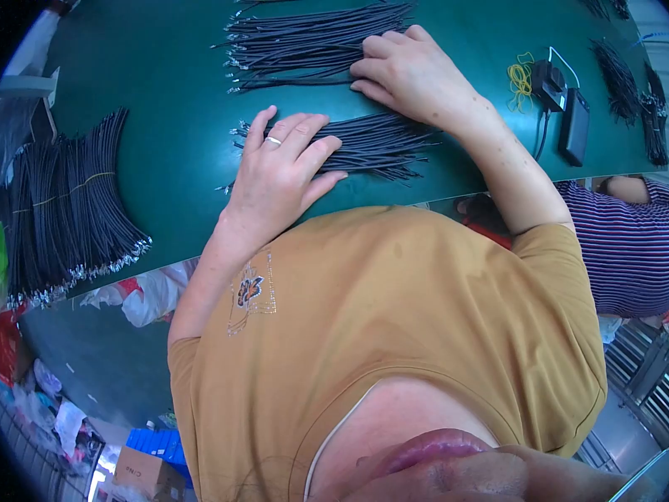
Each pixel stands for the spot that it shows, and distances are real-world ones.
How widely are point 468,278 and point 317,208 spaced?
18.8cm

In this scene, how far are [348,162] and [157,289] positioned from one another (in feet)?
2.013

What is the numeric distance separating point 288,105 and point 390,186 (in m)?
0.164

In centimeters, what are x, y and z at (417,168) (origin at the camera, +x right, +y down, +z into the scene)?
(10.4, -10.5, 30.2)

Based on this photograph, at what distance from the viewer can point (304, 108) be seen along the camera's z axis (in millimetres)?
274

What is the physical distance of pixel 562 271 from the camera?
0.186 meters

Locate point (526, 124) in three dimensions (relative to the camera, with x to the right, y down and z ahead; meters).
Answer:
(0.309, -0.213, 0.295)

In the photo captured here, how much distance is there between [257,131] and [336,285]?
177 millimetres

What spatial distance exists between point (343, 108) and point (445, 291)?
239mm

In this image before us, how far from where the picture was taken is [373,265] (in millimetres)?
207

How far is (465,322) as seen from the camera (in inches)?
6.23

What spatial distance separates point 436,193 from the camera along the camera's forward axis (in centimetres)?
31.9

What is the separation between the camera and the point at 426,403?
131mm

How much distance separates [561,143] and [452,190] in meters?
0.286

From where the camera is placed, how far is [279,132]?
0.779 ft

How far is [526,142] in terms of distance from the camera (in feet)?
1.012

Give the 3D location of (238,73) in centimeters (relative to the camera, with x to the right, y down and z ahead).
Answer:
(-12.1, -21.3, 24.1)

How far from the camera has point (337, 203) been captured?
12.23 inches
